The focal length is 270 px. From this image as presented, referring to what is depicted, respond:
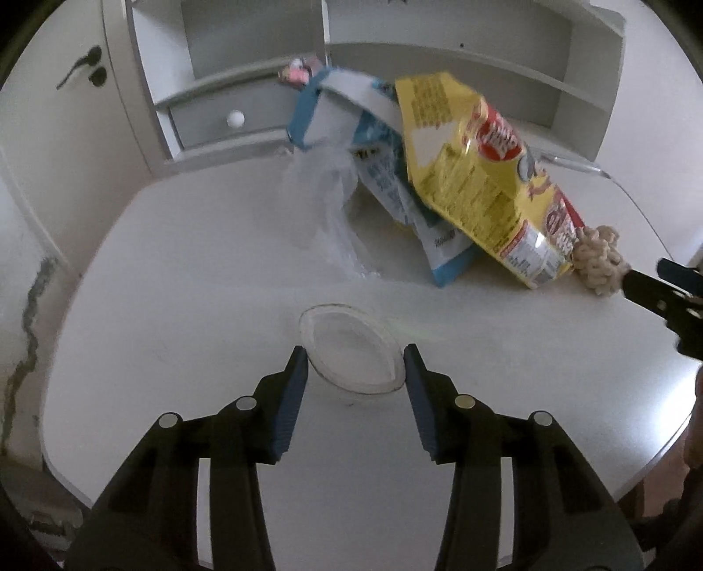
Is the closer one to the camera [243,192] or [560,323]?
[560,323]

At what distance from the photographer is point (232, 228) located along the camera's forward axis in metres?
0.204

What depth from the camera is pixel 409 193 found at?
0.137m

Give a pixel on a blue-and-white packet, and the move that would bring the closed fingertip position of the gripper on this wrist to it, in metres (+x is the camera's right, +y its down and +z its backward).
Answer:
(396,193), offset (0.026, -0.088, -0.019)

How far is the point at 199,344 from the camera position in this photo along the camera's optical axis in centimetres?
14.4

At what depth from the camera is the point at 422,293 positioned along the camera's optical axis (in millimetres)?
161

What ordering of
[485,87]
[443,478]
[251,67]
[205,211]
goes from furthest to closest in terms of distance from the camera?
[485,87]
[251,67]
[205,211]
[443,478]

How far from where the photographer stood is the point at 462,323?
148 millimetres

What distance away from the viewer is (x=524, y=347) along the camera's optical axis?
13.5 centimetres

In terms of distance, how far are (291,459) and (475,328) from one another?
122mm

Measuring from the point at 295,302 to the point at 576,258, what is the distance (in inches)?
8.31

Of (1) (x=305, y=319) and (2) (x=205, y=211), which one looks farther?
(2) (x=205, y=211)

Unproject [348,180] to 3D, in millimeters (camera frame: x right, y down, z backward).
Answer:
(-1, -46, -113)

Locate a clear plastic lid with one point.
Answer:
[352, 356]

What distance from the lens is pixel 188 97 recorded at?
24.9cm

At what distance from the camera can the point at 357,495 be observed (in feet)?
0.315

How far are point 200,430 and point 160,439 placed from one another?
14 mm

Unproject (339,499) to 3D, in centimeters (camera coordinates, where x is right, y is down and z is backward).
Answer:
(-0.5, 9.8, -9.5)

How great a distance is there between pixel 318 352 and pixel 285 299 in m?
0.042
